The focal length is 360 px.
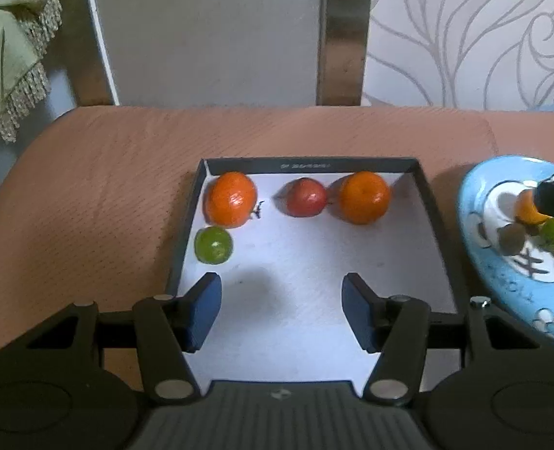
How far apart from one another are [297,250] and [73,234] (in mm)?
193

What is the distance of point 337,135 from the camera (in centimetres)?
36.6

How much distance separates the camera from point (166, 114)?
0.41 m

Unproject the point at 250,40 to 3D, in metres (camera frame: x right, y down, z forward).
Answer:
(-0.033, -0.223, 0.399)

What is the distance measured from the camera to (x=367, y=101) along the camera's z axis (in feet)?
1.72

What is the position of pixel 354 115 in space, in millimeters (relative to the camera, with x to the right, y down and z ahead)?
(88, -123, 391)

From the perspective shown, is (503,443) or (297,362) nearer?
(503,443)

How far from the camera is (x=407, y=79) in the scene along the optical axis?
49.2cm

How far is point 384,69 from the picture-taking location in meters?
0.48

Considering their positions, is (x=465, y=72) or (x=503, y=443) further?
(x=465, y=72)

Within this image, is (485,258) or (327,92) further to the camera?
(327,92)

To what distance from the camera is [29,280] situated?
0.25 metres

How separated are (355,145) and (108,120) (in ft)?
0.98

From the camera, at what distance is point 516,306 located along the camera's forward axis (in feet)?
0.72

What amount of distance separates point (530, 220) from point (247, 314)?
0.25 metres

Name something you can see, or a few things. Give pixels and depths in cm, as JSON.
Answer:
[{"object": "box", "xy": [424, 193], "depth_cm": 25.9}]

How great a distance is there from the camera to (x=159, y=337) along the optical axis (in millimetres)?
82

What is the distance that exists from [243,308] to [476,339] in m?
0.18
